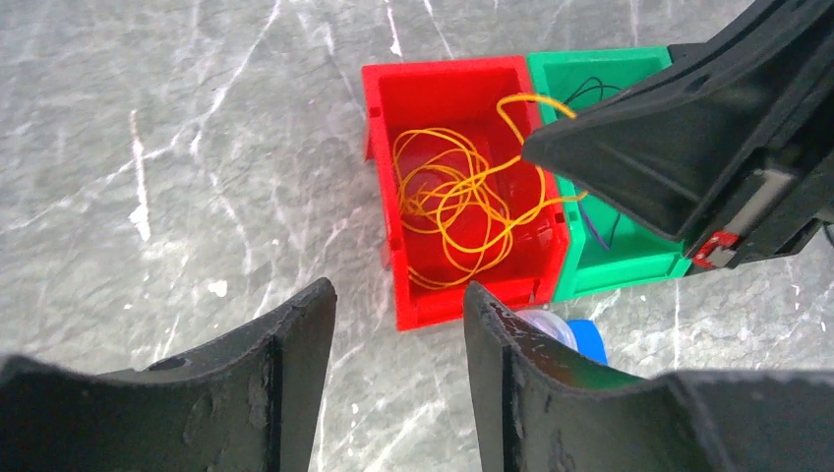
In this wrist-cam shot, is the blue lid on the left or the right side of the fingers? Right.
How far forward along the tool axis does the blue lid sit relative to the gripper's fingertips in centimeters? 7.4 cm.
